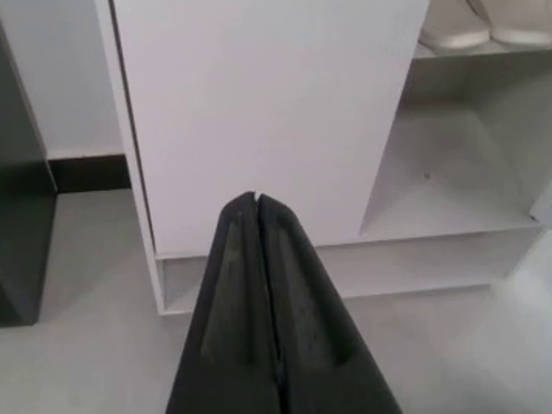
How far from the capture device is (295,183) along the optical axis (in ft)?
1.39

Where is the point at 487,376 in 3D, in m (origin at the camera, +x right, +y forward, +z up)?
(0.215, 0.539, -0.174)

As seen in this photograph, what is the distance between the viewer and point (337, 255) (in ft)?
1.81

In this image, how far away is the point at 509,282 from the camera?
24.26 inches

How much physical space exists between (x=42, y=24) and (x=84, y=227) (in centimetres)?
23.6

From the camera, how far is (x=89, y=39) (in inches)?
20.37

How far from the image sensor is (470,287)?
60.9 centimetres

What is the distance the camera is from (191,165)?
386 mm

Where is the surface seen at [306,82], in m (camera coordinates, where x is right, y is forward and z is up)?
(0.019, 0.355, 0.084)

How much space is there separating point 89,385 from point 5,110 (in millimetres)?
285

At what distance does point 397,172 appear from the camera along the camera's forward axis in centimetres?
55.3

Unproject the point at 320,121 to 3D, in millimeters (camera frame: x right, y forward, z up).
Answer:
(31, 382, 62)

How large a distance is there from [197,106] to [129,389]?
0.30 m

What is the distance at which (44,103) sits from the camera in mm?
553

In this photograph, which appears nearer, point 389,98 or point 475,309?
point 389,98

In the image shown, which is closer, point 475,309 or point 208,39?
point 208,39

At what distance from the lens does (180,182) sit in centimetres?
39.6

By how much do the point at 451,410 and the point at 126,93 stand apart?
42.6cm

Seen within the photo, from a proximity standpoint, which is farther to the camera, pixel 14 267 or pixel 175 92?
pixel 14 267

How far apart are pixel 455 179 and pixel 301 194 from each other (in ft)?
0.67

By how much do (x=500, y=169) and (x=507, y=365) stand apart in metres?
0.20
